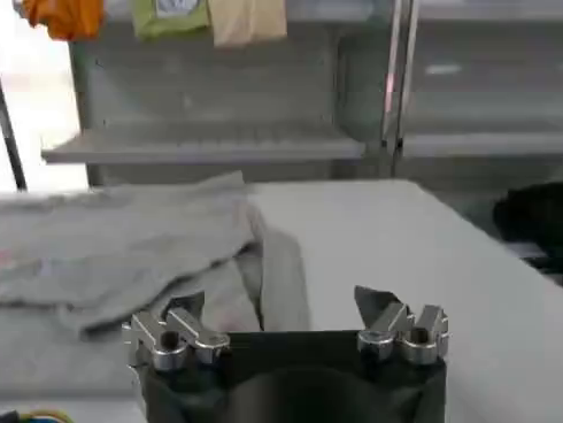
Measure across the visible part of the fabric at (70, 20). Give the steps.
Real size ≈ 18.0 cm
Endpoints: (28, 20), (101, 20)
Size in pixels = 101 − 28 = 73 px
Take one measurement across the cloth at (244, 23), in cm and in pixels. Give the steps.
Real size ≈ 18.8 cm
Endpoints: (211, 23), (286, 23)
Size in pixels = 286 − 211 = 75 px
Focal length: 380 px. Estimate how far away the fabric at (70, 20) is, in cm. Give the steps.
Distance = focal length × real size ÷ size in pixels = 380 × 18.0 ÷ 73 = 93.7 cm
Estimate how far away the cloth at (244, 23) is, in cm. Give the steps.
Distance = focal length × real size ÷ size in pixels = 380 × 18.8 ÷ 75 = 95.3 cm
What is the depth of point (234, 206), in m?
0.48
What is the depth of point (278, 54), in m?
1.33
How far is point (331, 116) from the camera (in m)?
1.41
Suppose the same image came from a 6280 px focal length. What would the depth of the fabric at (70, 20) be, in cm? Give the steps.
Distance = focal length × real size ÷ size in pixels = 6280 × 18.0 ÷ 73 = 1548.5 cm
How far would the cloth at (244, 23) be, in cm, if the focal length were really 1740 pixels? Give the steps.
Distance = focal length × real size ÷ size in pixels = 1740 × 18.8 ÷ 75 = 436.2 cm
